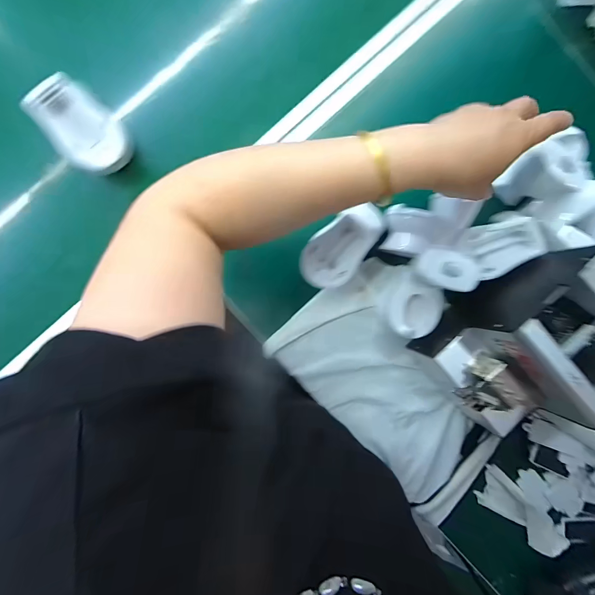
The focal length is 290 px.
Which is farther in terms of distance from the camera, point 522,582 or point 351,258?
point 522,582

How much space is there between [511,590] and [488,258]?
46.7 cm

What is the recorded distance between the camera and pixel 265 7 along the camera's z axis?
137.1 centimetres

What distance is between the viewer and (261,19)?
140.2 cm

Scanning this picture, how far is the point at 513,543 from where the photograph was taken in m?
0.42

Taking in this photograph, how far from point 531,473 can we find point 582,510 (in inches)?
3.37

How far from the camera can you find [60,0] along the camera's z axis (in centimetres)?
100.2

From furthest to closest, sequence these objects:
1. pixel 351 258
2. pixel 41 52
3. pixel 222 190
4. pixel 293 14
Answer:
1. pixel 293 14
2. pixel 41 52
3. pixel 351 258
4. pixel 222 190

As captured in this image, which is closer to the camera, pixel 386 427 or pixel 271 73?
pixel 386 427

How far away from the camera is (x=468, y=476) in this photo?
1.363 ft

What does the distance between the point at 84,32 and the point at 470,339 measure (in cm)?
168.2

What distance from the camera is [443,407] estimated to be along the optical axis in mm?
402

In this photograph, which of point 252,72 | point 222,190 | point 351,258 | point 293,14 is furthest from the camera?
point 252,72

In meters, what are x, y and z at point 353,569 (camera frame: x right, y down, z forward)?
(0.059, 0.282, 0.303)

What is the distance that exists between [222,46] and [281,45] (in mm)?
304

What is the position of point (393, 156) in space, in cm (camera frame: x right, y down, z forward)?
(7.4, -10.8, 22.4)

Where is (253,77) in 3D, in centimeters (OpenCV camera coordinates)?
(-23.1, -116.3, 153.9)

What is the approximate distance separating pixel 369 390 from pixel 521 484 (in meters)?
0.26

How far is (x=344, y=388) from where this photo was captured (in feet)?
1.33

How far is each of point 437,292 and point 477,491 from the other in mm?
299

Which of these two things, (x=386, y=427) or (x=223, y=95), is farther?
(x=223, y=95)

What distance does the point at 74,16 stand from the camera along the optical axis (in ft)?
3.49

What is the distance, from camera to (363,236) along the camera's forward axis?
0.32 metres
